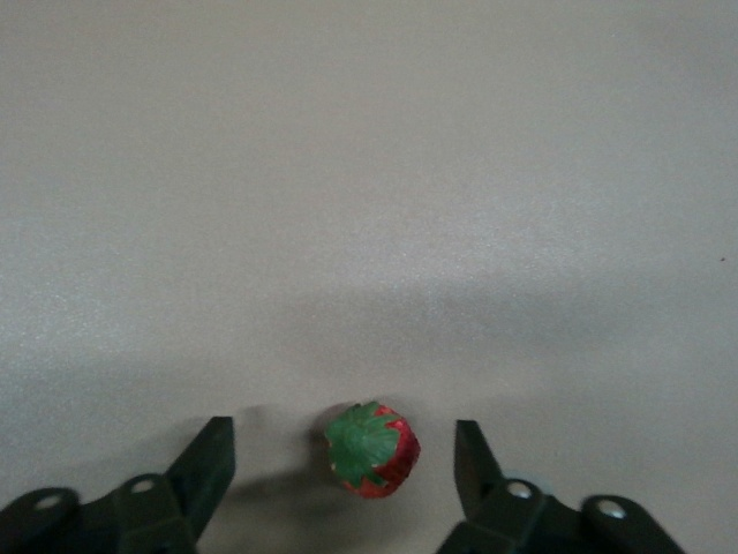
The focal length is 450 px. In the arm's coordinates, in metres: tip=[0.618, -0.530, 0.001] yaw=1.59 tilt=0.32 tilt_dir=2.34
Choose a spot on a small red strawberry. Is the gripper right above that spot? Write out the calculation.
Small red strawberry: at (373, 443)
Where the gripper would land: (344, 451)
Offset right in the picture ≈ 0.005 m
Offset up in the picture ≈ 0.008 m
Picture right, in the arm's axes = (cos(yaw), sin(yaw)) = (cos(1.59), sin(1.59)) = (-0.019, 1.000)
Picture up, in the arm's axes = (-sin(yaw), cos(yaw)) = (-1.000, -0.019)
Move = offset right · picture right + offset up · picture up = 0.005 · (-0.019, 1.000) + 0.008 · (-1.000, -0.019) = (-0.008, 0.005) m
New position = tip + move = (0.618, -0.530) + (-0.008, 0.005) = (0.610, -0.525) m
Length of the move = √((-0.008)² + 0.005²) = 0.009 m
Lined up (within 0.02 m)? 0.009 < 0.02, so yes
